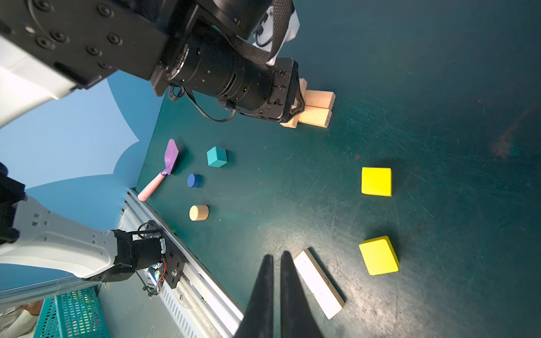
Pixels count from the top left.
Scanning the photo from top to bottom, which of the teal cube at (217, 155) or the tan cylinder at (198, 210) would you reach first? The teal cube.
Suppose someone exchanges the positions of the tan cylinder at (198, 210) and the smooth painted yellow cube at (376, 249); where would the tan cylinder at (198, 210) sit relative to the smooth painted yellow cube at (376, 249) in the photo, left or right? Right.
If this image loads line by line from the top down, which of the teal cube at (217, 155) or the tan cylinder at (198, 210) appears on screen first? The teal cube.
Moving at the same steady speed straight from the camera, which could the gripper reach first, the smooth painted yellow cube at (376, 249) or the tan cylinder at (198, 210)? The smooth painted yellow cube.
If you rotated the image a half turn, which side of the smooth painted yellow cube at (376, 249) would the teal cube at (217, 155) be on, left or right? Right.
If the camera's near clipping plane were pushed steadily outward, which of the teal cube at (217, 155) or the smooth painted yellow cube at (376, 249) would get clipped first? The smooth painted yellow cube.
